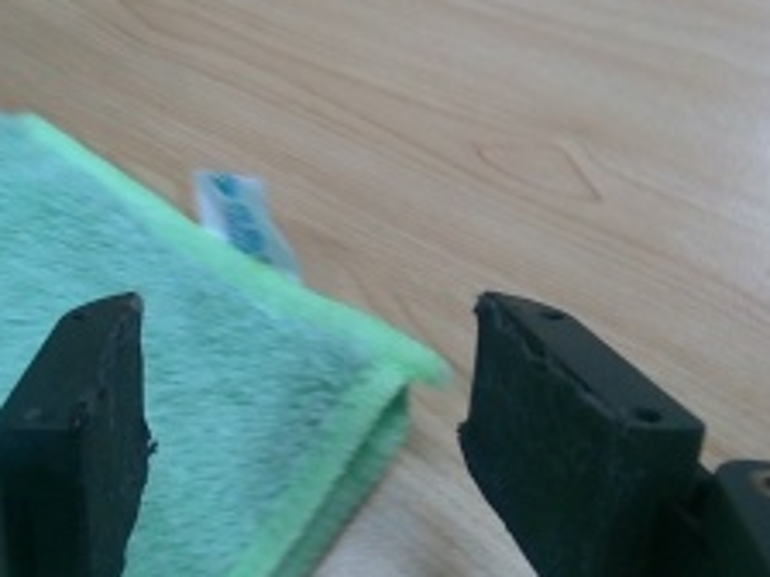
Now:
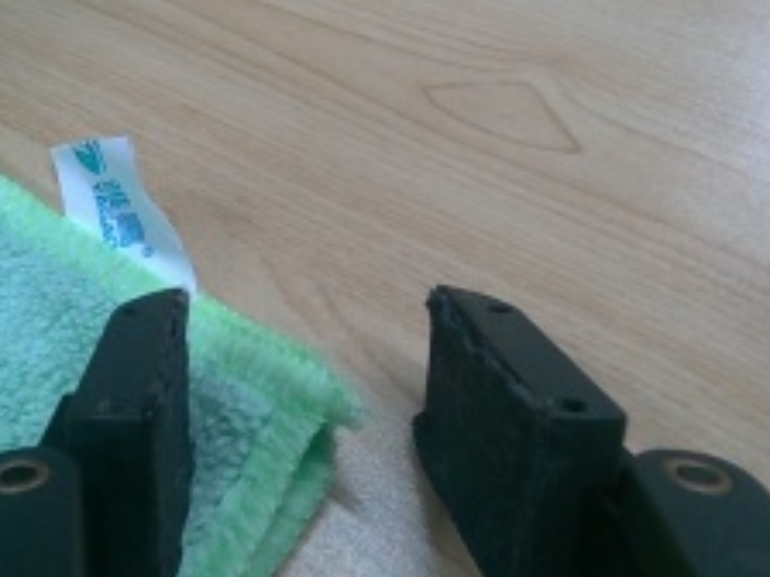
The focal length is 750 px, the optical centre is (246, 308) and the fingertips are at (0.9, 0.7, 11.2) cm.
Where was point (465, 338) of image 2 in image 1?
[523, 345]
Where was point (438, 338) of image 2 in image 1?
[486, 345]
